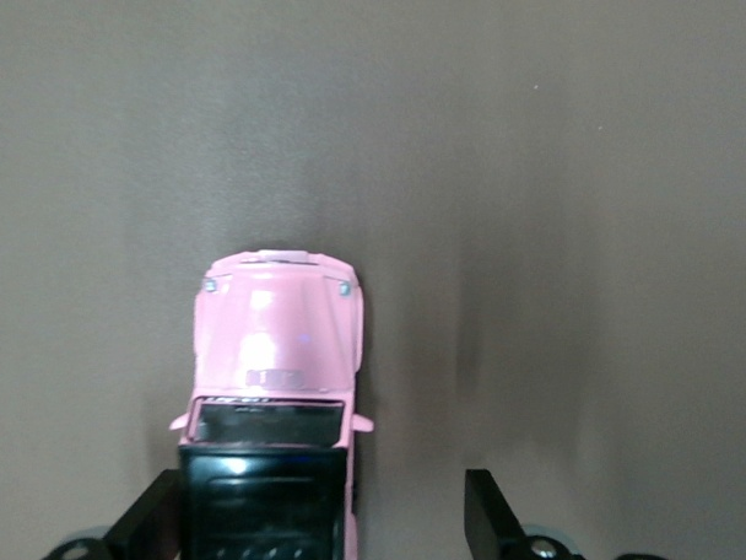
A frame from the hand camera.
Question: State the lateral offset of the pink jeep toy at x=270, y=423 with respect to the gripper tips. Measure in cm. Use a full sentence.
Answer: The side-to-side move that centers the gripper on the pink jeep toy at x=270, y=423 is 1.3cm left.

